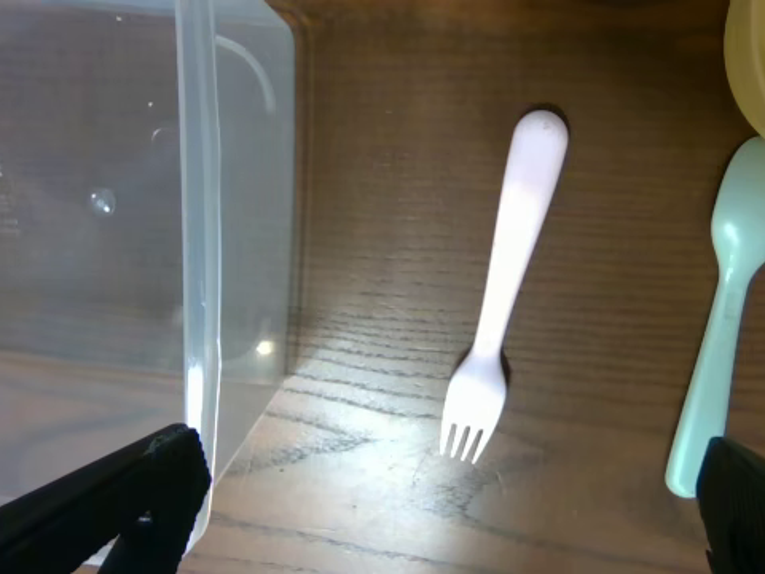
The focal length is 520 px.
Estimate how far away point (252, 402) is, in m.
0.244
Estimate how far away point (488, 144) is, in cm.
21.1
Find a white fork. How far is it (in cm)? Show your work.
Location: (475, 396)
Endpoints: (460, 457), (547, 112)
Apparent size = sqrt((547 - 460)**2 + (457 - 112)**2) = 356 px
Real size ~ 15.7 cm
Depth = focal length * real size / apparent size = 520 * 15.7 / 356 = 22.9 cm
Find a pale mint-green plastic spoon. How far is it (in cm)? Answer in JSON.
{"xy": [756, 212], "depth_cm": 20.3}
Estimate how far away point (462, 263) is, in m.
0.223
